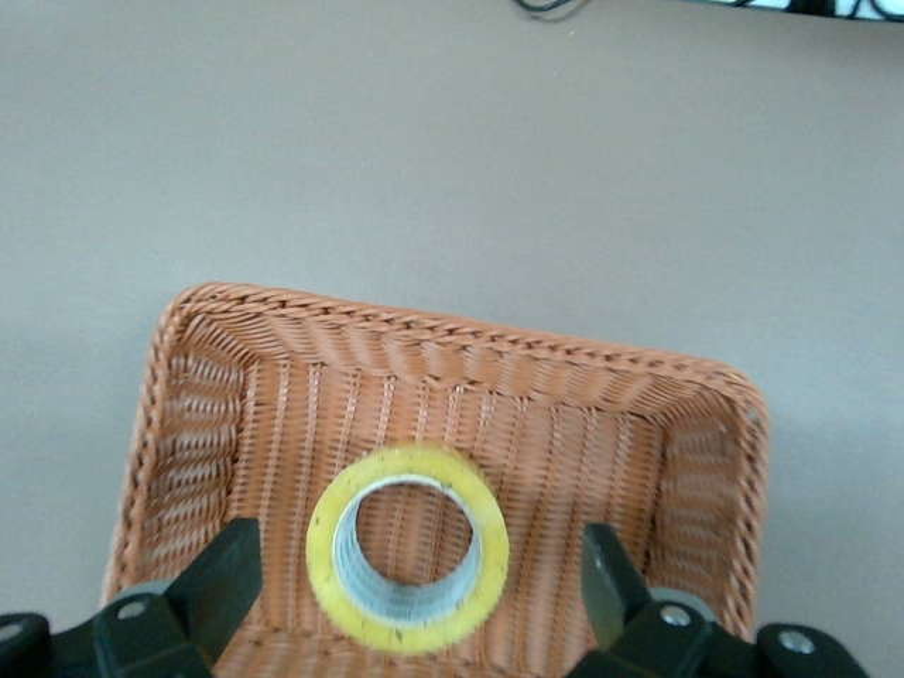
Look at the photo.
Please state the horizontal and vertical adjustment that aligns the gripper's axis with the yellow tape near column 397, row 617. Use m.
left: 0.023 m, then down: 0.102 m
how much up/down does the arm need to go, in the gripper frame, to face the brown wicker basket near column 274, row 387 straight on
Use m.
up: 0.018 m
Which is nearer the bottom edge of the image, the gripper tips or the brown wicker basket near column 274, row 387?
the gripper tips
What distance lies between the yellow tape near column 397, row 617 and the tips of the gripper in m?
0.167 m
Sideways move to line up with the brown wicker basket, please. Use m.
left: 0.108 m
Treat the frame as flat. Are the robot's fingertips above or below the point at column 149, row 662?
above
